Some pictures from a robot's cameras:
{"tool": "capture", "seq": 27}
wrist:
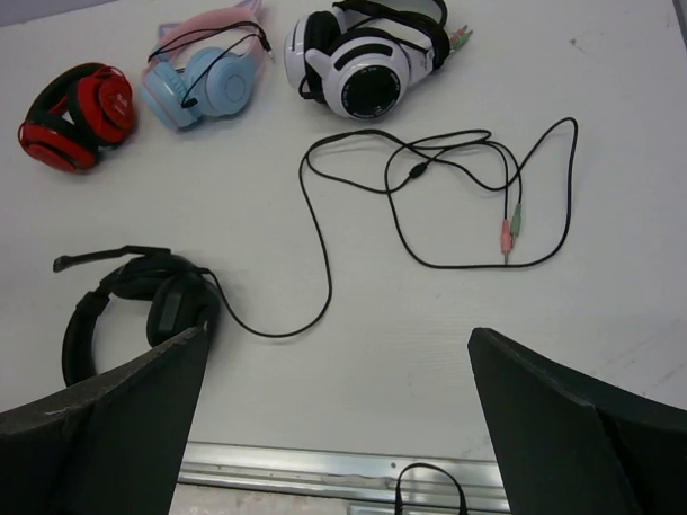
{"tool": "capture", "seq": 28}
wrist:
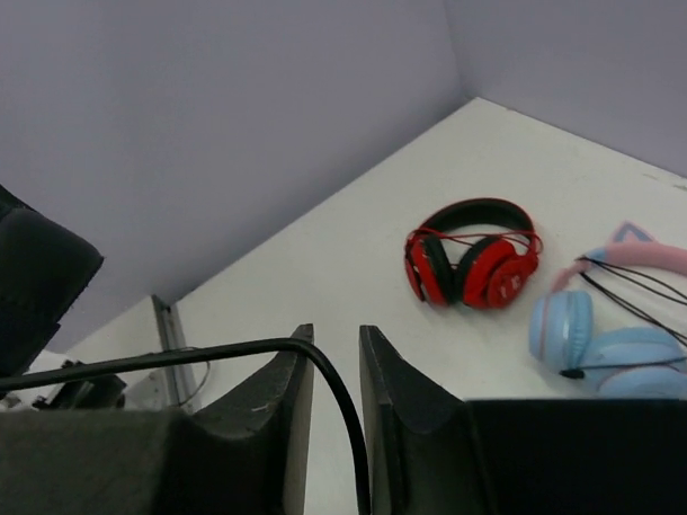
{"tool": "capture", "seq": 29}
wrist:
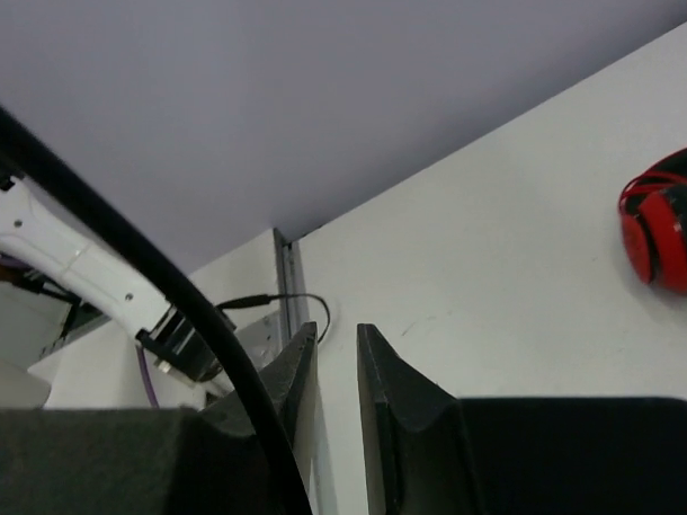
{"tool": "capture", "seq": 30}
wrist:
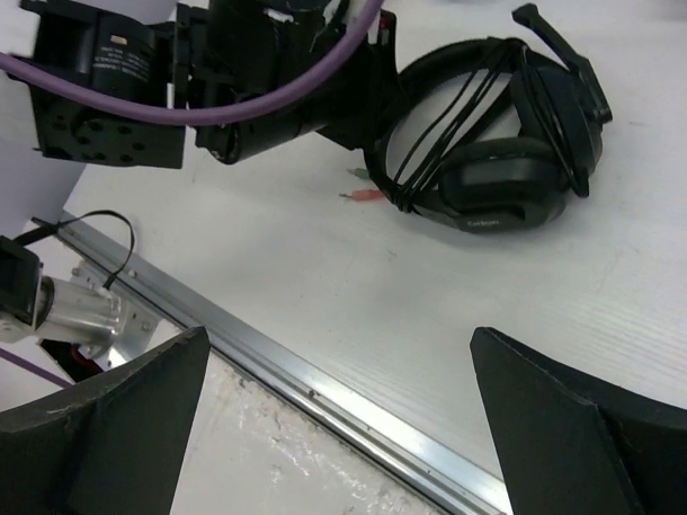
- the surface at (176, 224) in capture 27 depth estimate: 554 millimetres
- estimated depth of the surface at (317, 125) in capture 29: 644 millimetres
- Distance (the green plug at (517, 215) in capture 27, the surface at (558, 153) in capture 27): 83 millimetres
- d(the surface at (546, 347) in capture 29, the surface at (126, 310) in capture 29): 399 millimetres
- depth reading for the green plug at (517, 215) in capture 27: 442 millimetres
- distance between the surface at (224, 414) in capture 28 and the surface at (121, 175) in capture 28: 721 millimetres
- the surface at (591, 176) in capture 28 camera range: 618 millimetres
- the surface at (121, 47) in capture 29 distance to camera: 541 millimetres
